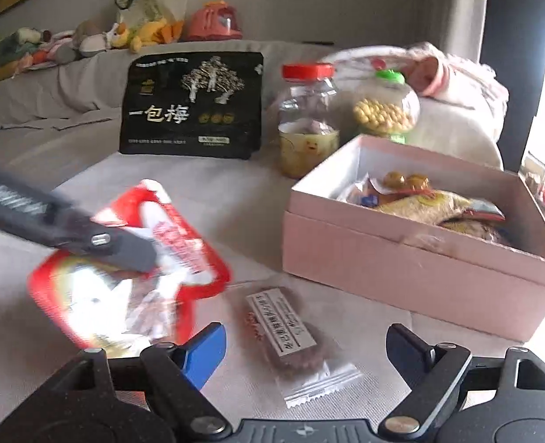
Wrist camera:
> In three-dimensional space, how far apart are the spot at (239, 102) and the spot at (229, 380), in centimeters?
40
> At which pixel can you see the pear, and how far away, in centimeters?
not visible
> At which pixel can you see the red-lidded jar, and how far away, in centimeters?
(308, 125), 40 cm
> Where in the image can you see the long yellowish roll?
no long yellowish roll in this image
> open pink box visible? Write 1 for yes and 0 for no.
1
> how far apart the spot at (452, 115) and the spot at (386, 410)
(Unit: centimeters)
41
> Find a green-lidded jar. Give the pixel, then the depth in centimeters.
(385, 107), 37 cm
